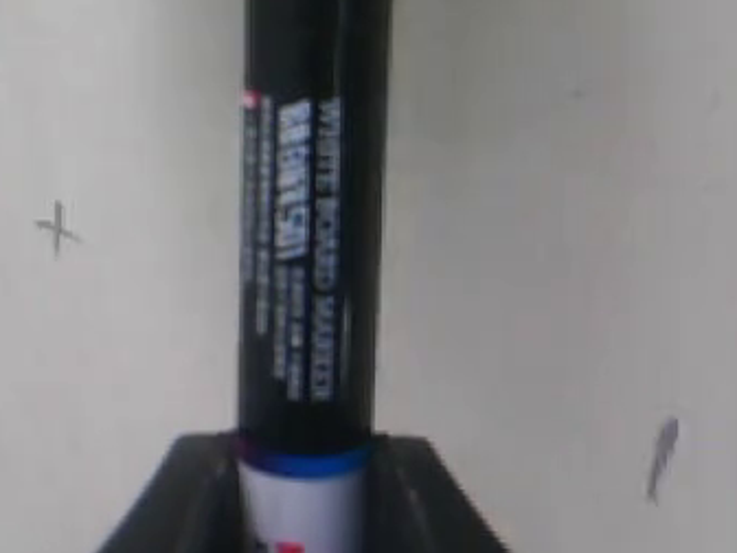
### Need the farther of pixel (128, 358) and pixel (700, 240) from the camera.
pixel (128, 358)

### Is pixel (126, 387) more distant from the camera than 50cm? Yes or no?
no

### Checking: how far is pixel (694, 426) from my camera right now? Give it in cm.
~16.4cm

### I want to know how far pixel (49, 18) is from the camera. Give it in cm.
~17.5cm

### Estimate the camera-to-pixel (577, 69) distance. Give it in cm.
~15.4cm

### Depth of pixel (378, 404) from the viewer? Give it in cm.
~17.7cm

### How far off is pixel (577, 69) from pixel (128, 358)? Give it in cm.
~9.1cm

